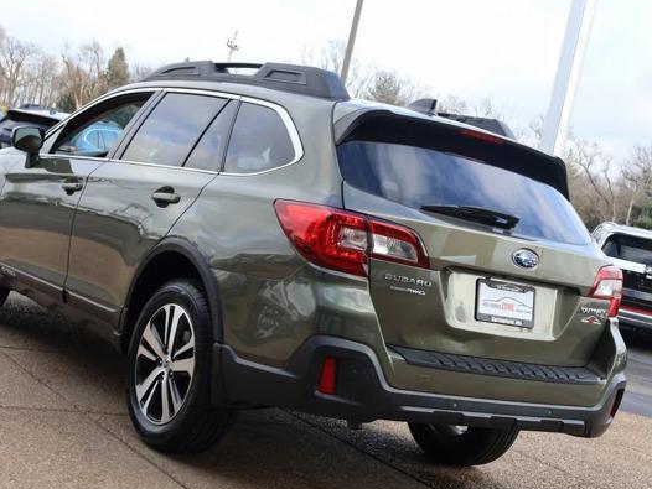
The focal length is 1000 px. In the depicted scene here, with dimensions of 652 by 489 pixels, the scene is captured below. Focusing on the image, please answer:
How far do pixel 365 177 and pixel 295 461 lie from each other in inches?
62.3

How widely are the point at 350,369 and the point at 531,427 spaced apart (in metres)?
0.92

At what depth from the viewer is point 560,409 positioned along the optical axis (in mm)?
4287

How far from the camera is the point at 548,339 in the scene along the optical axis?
14.0 ft

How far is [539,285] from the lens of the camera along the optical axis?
4253 mm

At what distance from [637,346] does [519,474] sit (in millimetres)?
12178

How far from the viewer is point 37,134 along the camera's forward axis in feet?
19.8

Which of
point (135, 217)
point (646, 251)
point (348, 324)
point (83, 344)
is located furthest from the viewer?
point (646, 251)

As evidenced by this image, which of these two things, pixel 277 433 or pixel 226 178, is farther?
pixel 277 433

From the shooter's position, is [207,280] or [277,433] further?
[277,433]

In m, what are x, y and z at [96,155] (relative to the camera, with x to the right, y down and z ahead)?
(-1.28, -0.50, 5.58)

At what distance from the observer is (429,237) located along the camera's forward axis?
3.93 m

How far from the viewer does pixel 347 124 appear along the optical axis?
13.6 feet

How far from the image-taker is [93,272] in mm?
5115

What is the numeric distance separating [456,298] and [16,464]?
1864 mm

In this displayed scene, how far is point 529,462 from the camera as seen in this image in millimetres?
5856

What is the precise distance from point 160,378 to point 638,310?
11.8 m

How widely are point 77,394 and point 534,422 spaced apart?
7.98 ft

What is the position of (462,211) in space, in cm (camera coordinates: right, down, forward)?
(56, -14, 412)

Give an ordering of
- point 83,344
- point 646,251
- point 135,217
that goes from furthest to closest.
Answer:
point 646,251, point 83,344, point 135,217

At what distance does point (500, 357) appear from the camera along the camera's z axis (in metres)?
4.12

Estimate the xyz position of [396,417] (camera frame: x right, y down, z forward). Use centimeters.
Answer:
(27, 67, 385)
